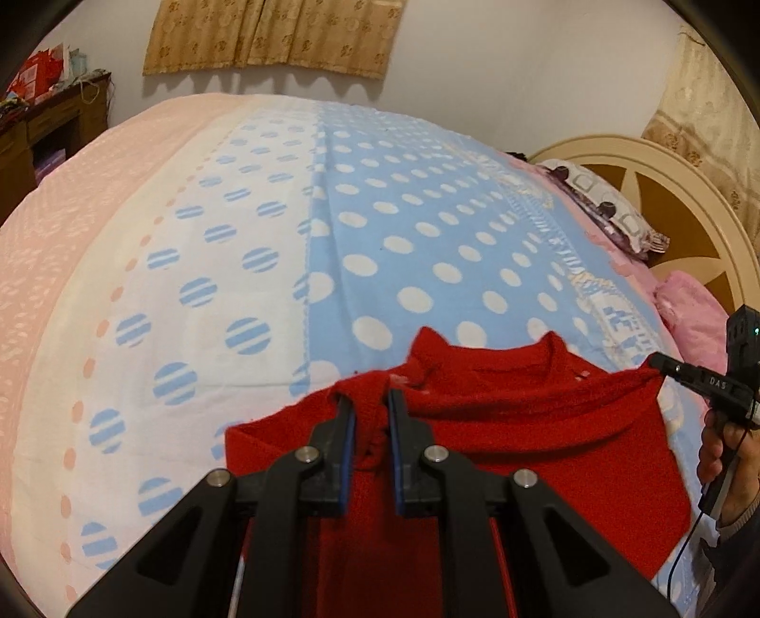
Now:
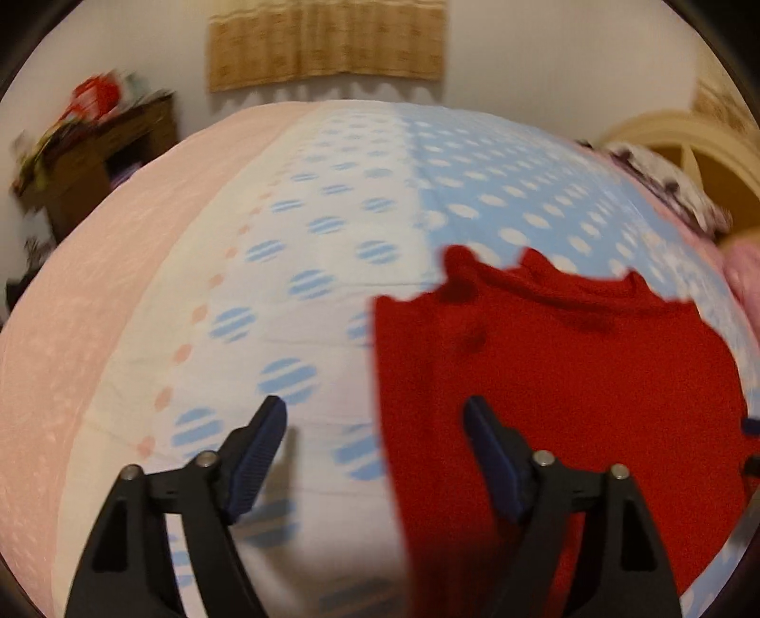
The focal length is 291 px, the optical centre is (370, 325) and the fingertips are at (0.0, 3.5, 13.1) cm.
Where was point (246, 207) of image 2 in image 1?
[124, 257]
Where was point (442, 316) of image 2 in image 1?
[305, 438]
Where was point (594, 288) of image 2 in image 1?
[501, 367]
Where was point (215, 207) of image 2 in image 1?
[96, 254]
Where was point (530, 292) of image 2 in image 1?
[415, 406]
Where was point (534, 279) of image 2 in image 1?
[424, 378]
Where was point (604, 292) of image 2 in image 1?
[513, 370]
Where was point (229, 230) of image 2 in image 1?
[103, 293]
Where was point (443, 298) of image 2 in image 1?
[308, 414]
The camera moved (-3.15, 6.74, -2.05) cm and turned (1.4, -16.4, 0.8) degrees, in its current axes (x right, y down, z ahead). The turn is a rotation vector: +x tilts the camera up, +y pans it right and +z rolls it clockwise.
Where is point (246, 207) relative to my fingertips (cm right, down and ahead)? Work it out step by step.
In image 1: (124, 257)
Lens distortion: large, but it has little effect on this depth
With the camera's turn undone = (124, 257) rotated by (-1.4, 16.4, -0.8) degrees = (242, 277)
Parallax in y = 277 - 207 = 70 px
Pixels from centre = 277 - 325 = -48 px
Depth = (focal length × move down - pixels from centre × move ahead) / parallax = (291 × 6.74 - (-48) × (-2.05)) / 70 = (1961.34 - 98.4) / 70 = 1862.94 / 70 = 26.6 cm
Right of the camera ≈ -13.0 cm
Down from the camera ≈ -12.4 cm
From the fingertips = (right, down, depth) - fingertips = (-13.0, -12.4, 26.6) - (0.0, 3.5, 13.1) = (-13.0, -15.9, 13.5) cm
Would closing now pinch that exact spot? no
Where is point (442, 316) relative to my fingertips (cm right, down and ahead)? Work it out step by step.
In image 1: (305, 438)
Lens distortion: small
With the camera's turn undone = (305, 438) rotated by (-1.4, 16.4, -0.8) degrees = (391, 444)
Parallax in y = 444 - 316 = 128 px
Pixels from centre = 444 - 325 = 119 px
Depth = (focal length × move down - pixels from centre × move ahead) / parallax = (291 × 6.74 - 119 × (-2.05)) / 128 = (1961.34 - (-243.95)) / 128 = 2205.29 / 128 = 17.2 cm
Right of the camera = (x - centre x) × depth / focal length = (442 - 370) × 17.2 / 291 = 4.3 cm
Down from the camera = (y - centre y) × depth / focal length = (316 - 325) × 17.2 / 291 = -0.5 cm
From the fingertips = (right, down, depth) - fingertips = (4.3, -0.5, 17.2) - (0.0, 3.5, 13.1) = (4.3, -4.0, 4.1) cm
Would closing now pinch that exact spot? no
